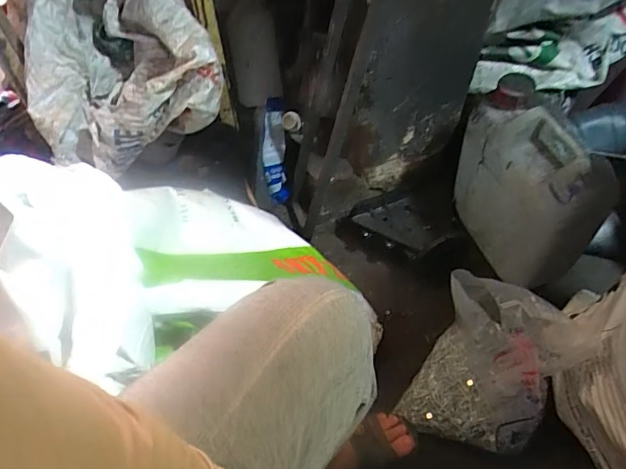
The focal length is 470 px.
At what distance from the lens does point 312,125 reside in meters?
0.844

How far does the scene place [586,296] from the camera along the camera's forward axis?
0.797 m

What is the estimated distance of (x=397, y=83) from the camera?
73.3 centimetres

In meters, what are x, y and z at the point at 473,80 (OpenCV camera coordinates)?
(0.286, -0.273, 0.835)

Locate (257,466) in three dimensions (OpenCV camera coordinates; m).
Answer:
(-0.037, 0.157, 0.316)

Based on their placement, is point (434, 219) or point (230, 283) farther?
point (434, 219)

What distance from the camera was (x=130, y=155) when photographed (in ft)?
2.366

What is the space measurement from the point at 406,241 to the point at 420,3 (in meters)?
0.416

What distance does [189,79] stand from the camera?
2.164 feet

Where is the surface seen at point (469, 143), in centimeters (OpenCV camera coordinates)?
(27.2, -15.7, 81.4)

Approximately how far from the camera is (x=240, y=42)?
81.0 centimetres

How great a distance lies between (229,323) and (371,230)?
0.581 m

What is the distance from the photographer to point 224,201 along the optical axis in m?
0.676

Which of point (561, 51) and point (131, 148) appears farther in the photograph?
point (561, 51)

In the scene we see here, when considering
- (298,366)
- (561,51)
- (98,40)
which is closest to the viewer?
(298,366)

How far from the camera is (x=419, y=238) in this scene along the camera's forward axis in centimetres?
87.7

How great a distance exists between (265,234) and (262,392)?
0.389 meters

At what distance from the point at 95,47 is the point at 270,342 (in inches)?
24.61

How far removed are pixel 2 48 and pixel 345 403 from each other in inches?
25.39

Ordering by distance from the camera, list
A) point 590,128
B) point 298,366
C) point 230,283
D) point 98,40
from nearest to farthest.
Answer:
point 298,366, point 230,283, point 98,40, point 590,128

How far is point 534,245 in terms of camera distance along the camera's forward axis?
0.719 m

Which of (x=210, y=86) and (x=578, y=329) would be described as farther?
(x=210, y=86)

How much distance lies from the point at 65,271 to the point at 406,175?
707mm
